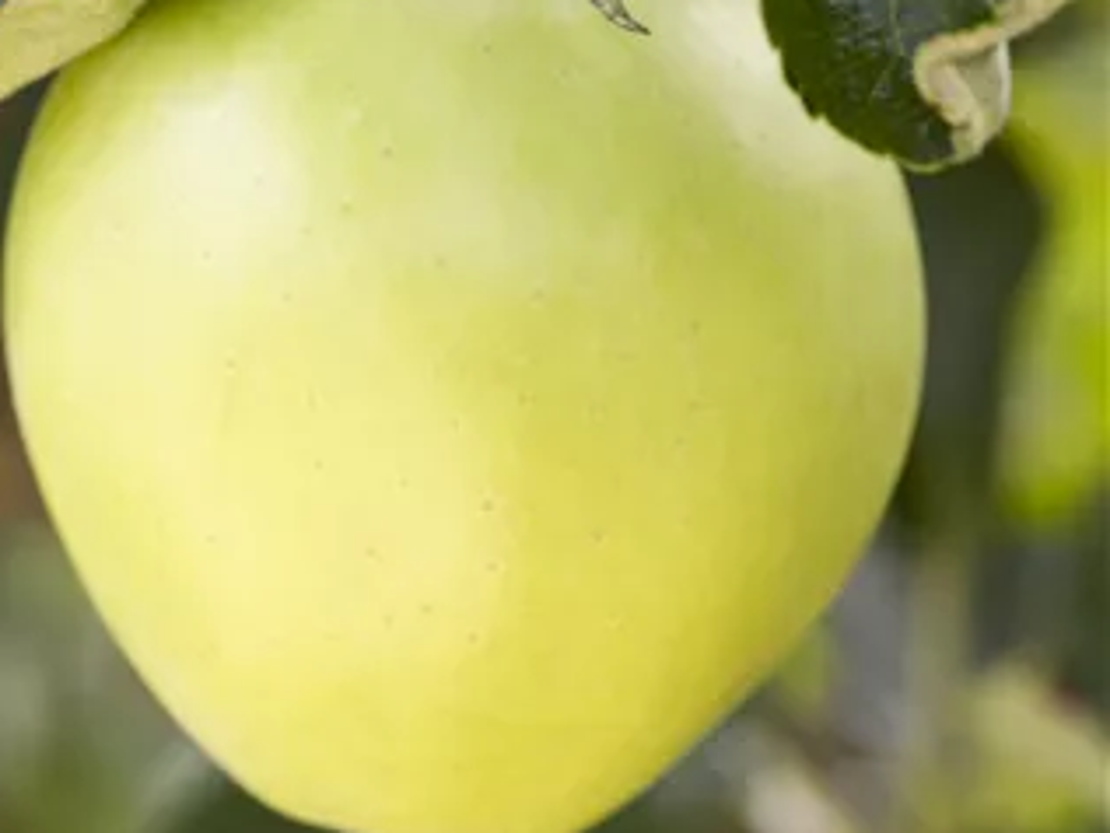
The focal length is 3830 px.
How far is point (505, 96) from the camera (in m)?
0.31
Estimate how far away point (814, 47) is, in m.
0.29
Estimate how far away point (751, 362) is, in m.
0.31
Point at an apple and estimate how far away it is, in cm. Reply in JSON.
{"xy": [453, 376], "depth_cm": 30.4}
